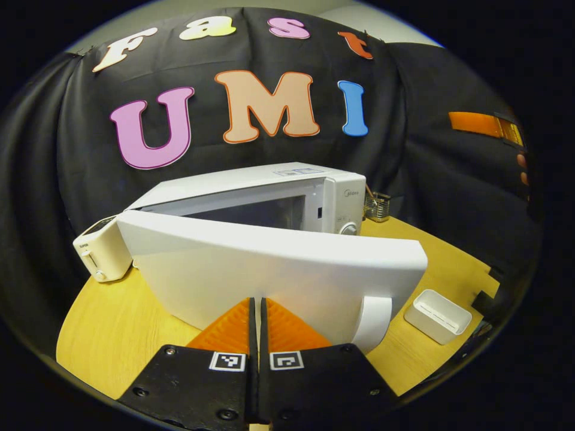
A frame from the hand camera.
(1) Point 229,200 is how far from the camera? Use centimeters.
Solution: In camera coordinates, point 229,200 has a depth of 24.5 centimeters.
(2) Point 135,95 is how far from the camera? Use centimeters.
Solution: In camera coordinates, point 135,95 has a depth of 34.7 centimeters.
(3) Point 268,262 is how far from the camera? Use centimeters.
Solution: In camera coordinates, point 268,262 has a depth of 12.2 centimeters.
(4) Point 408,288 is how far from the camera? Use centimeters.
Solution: In camera coordinates, point 408,288 has a depth of 10.6 centimeters.
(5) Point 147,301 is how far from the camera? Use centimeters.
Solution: In camera coordinates, point 147,301 has a depth of 27.9 centimeters.
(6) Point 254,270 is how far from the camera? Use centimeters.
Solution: In camera coordinates, point 254,270 has a depth of 12.8 centimeters.
